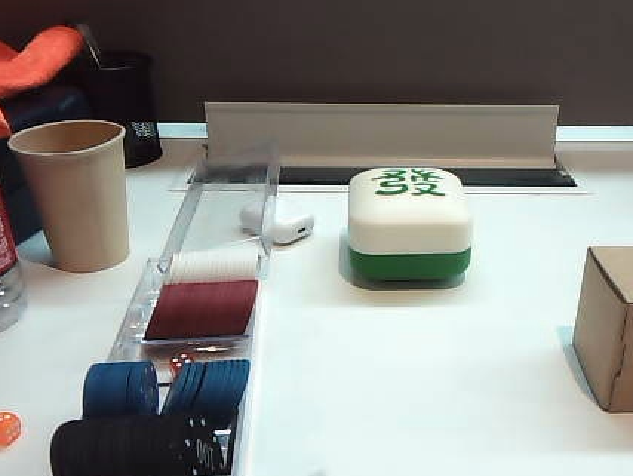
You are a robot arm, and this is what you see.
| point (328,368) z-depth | 0.388 m |
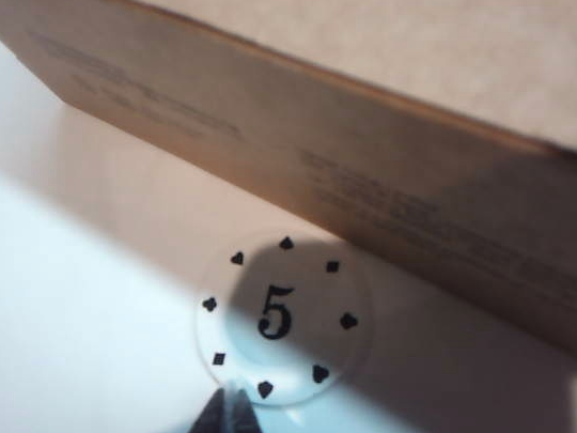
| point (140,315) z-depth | 0.117 m |
